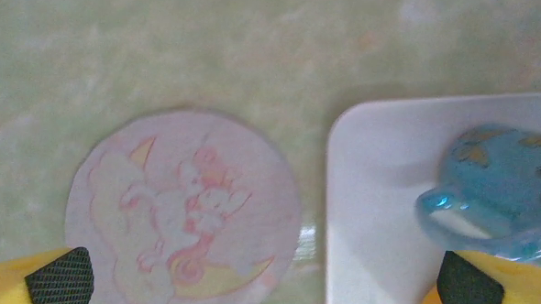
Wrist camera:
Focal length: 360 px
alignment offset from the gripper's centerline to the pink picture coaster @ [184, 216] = left by 2.4 inches and down by 4.7 inches
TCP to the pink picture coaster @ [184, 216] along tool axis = 5.5 inches
